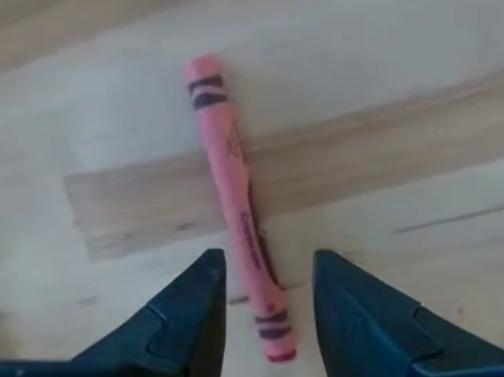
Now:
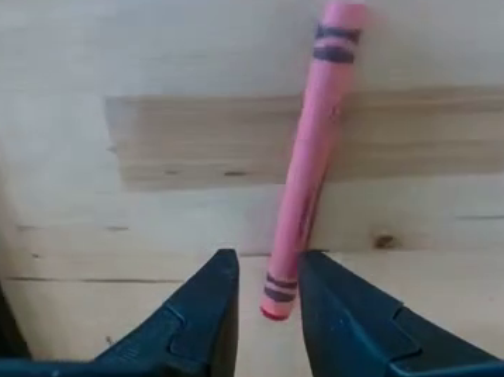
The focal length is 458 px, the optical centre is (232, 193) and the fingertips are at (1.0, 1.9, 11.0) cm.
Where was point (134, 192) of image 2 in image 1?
[101, 260]
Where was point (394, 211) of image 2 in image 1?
[334, 235]
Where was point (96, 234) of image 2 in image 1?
[70, 310]
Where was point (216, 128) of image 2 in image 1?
[157, 188]
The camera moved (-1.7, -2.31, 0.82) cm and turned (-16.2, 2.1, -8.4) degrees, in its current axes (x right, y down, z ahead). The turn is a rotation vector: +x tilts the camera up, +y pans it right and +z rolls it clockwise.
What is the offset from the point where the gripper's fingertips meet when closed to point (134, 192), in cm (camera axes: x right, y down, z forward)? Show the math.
In image 1: (101, 260)
Lens distortion: small
Corrected for the turn = (101, 260) rotated by (16.2, -2.1, 8.4) degrees = (83, 109)
Parallax in y = 109 - 192 = -83 px
Pixels from centre = 109 - 193 = -84 px
Depth = (focal length · move down - pixels from centre · move ahead) / parallax = (458 · (-2.31) - (-84) · 0.82) / (-83) = (-1057.98 - (-68.88)) / (-83) = -989.1 / (-83) = 11.9 cm
Right of the camera = (x - centre x) · depth / focal length = (134 - 232) · 11.9 / 458 = -2.5 cm
Down from the camera = (y - centre y) · depth / focal length = (192 - 193) · 11.9 / 458 = 0.0 cm
From the fingertips = (right, down, depth) - fingertips = (-2.5, 0.0, 11.9) - (1.0, 1.9, 11.0) = (-3.5, -1.9, 0.9) cm
Would the fingertips close on that exact spot? no
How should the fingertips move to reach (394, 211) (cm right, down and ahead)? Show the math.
In image 1: (334, 235)
Lens distortion: small
Corrected for the turn = (334, 235) rotated by (16.2, -2.1, 8.4) degrees = (320, 118)
Parallax in y = 118 - 211 = -93 px
Pixels from centre = 118 - 193 = -75 px
Depth = (focal length · move down - pixels from centre · move ahead) / parallax = (458 · (-2.31) - (-75) · 0.82) / (-93) = (-1057.98 - (-61.5)) / (-93) = -996.48 / (-93) = 10.7 cm
Right of the camera = (x - centre x) · depth / focal length = (394 - 232) · 10.7 / 458 = 3.8 cm
Down from the camera = (y - centre y) · depth / focal length = (211 - 193) · 10.7 / 458 = 0.4 cm
From the fingertips = (right, down, depth) - fingertips = (3.8, 0.4, 10.7) - (1.0, 1.9, 11.0) = (2.8, -1.5, -0.3) cm
Would the fingertips close on that exact spot? maybe
